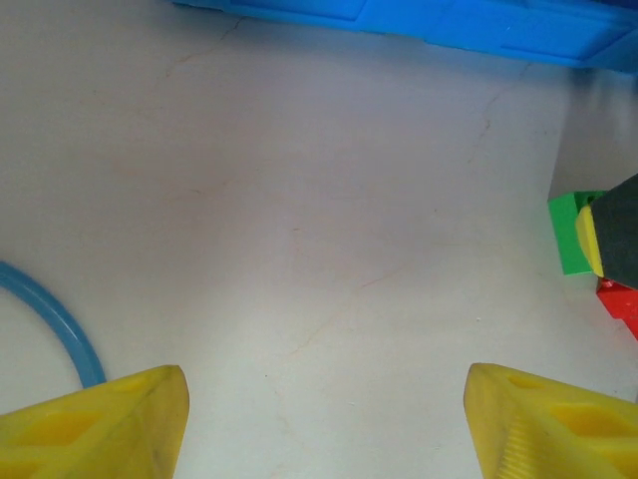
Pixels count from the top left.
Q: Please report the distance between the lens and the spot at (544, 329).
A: 225mm
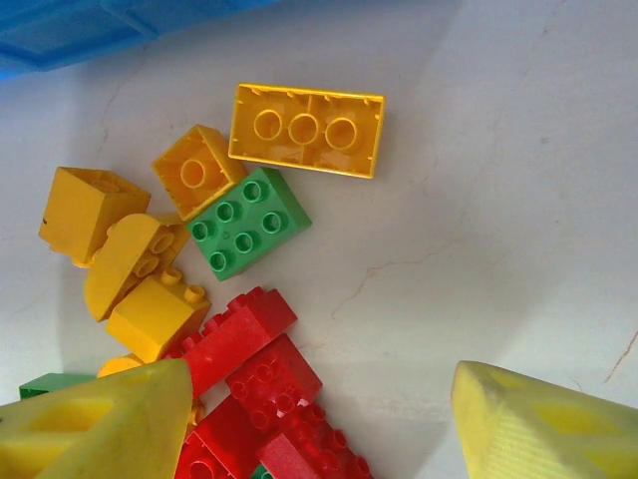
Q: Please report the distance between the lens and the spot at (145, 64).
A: 204mm
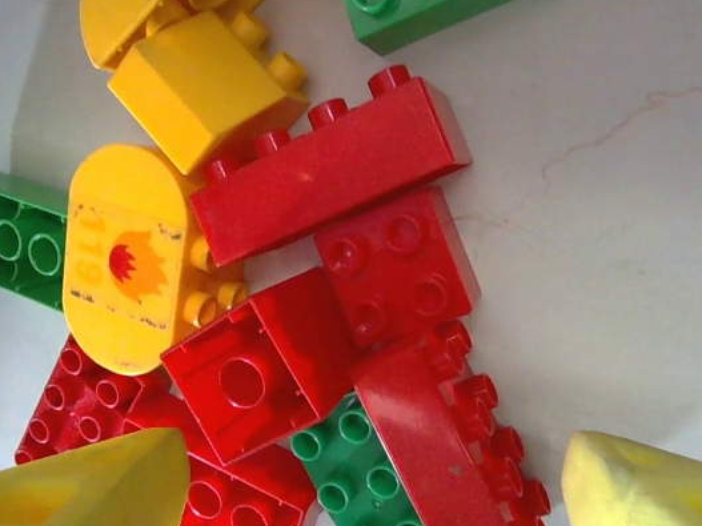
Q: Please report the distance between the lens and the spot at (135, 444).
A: 83mm
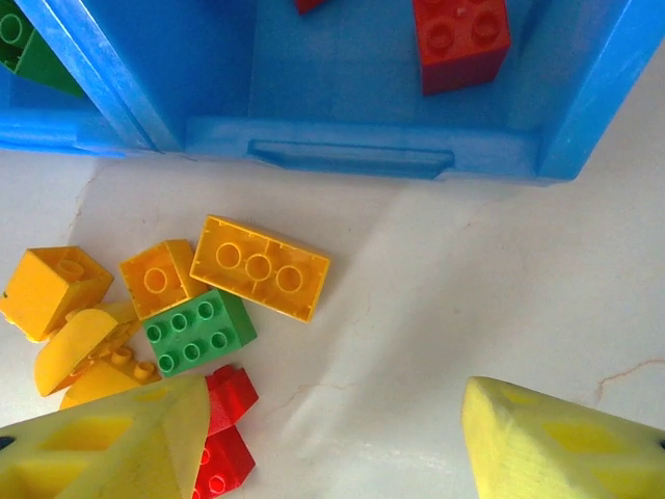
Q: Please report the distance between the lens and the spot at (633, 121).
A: 173mm
